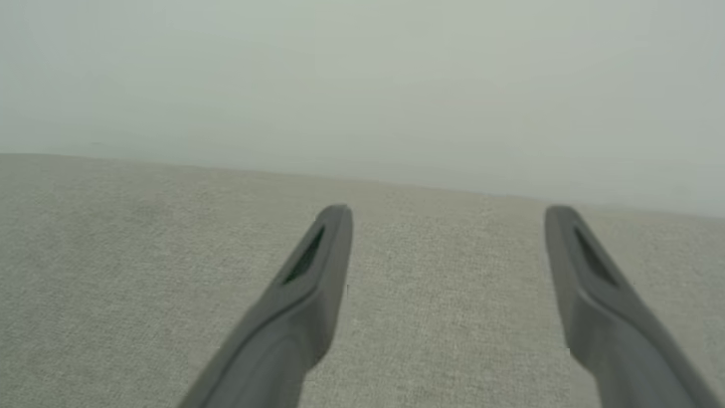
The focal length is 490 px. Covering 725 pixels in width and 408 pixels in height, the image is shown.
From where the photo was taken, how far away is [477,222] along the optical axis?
0.415 meters

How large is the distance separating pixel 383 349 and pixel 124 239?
0.809 feet

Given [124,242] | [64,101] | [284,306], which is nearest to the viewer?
[284,306]

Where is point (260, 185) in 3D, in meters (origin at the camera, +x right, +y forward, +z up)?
(-0.100, 0.506, 0.019)

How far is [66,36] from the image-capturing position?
71.8 centimetres

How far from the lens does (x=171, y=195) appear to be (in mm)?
494

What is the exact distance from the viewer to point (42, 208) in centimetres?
48.8

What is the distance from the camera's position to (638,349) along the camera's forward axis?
2.67 inches

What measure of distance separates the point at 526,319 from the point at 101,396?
25.3 cm

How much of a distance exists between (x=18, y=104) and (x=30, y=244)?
495 mm

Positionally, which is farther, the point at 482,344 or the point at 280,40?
the point at 280,40

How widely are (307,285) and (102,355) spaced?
0.936ft

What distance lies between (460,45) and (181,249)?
0.362m

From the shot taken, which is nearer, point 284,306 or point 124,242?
point 284,306

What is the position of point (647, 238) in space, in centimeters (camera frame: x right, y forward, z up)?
(24.0, 37.9, -2.9)

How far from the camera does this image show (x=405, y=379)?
0.280 m

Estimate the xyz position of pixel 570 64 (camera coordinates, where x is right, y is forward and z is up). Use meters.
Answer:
(0.234, 0.518, 0.159)

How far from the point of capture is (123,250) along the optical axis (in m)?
0.413

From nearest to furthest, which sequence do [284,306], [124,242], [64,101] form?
[284,306] < [124,242] < [64,101]

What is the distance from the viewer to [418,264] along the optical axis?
14.46 inches

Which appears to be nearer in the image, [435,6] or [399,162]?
[435,6]

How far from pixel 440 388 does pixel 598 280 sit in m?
0.212

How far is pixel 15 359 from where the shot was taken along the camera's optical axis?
0.325m
